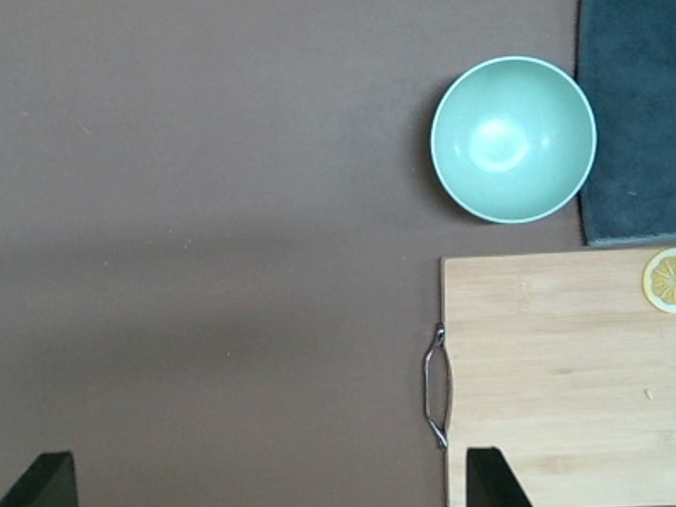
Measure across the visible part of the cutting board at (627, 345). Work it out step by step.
Physical span ≈ 23.5 cm
Edges: (624, 251), (633, 506)
Apparent span = √((633 - 624)² + (506 - 251)²) = 255 px
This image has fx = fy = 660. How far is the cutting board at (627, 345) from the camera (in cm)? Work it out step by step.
Depth = focal length · physical span / apparent span = 660 · 23.5 / 255 = 60.8 cm
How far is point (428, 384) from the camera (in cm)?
59.7
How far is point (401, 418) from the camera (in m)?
0.60
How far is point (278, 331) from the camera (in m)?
0.60
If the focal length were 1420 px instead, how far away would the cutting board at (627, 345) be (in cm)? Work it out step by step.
Depth = focal length · physical span / apparent span = 1420 · 23.5 / 255 = 130.9 cm
